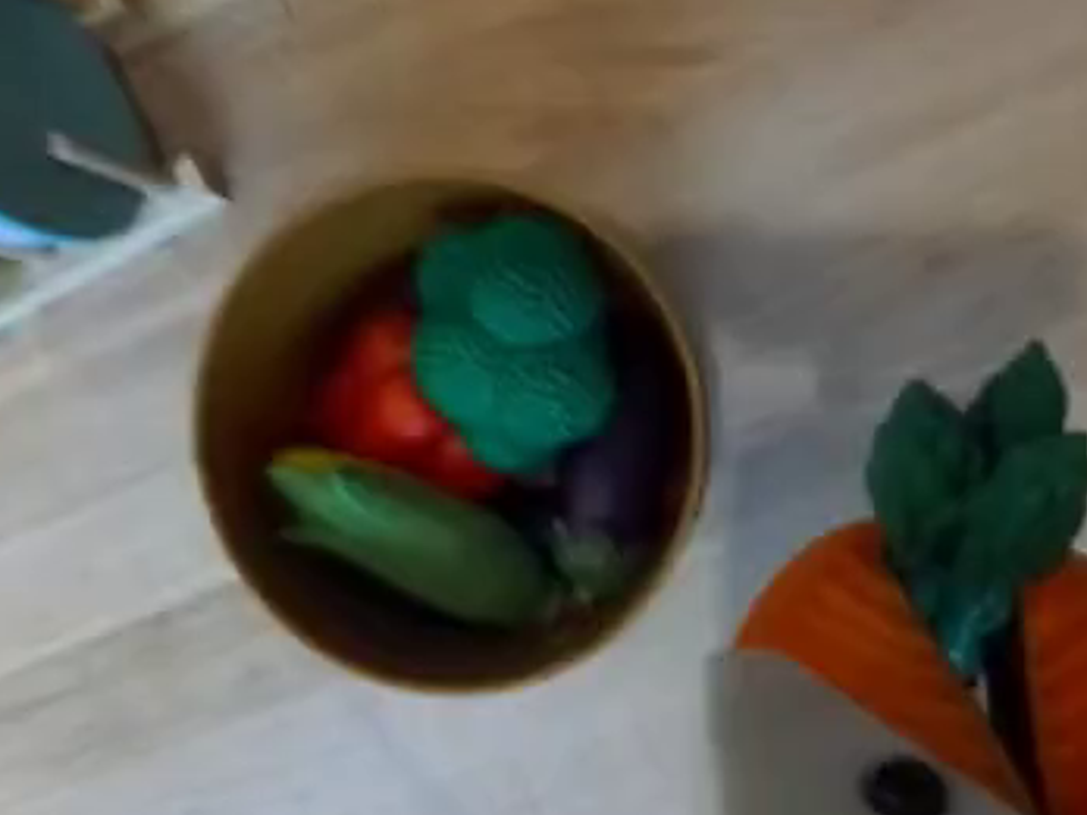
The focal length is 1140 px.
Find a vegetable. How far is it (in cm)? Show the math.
Position in the image: (433, 543)
Opposite edges: (271, 472), (556, 602)
Span in pixels = √((556 - 271)² + (602 - 472)²) = 313 px
Physical span ≈ 9.0 cm
Distance from the camera = focal length · physical span / span in pixels = 1140 · 9.0 / 313 = 32.8 cm
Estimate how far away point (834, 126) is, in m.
0.38
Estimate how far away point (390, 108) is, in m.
0.39
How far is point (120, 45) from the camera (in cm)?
40.2
